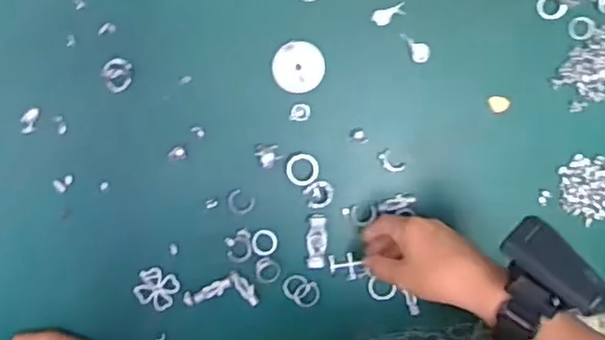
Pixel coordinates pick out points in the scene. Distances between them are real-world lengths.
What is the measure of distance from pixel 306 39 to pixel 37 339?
346 millimetres

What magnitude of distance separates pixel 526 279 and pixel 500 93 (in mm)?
212

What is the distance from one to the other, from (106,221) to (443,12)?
1.134ft

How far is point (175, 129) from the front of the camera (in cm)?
54.2

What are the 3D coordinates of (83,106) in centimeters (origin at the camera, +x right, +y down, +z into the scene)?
(-18.6, -5.4, 53.6)

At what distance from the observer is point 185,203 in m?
0.546

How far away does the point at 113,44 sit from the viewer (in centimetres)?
53.2

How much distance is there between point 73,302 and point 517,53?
17.66 inches

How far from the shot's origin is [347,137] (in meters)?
0.552

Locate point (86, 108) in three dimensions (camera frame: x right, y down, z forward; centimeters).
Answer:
(-18.4, -5.2, 53.6)

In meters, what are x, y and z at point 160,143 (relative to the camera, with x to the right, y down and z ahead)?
(-0.122, -0.023, 0.542)

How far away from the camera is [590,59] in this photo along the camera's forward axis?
560mm

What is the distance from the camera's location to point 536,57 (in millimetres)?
563

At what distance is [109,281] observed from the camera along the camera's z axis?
548mm

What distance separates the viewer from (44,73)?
0.529 m

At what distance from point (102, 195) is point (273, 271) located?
6.35 inches

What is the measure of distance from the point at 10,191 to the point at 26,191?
0.55 inches

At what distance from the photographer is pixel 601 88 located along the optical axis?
22.22 inches
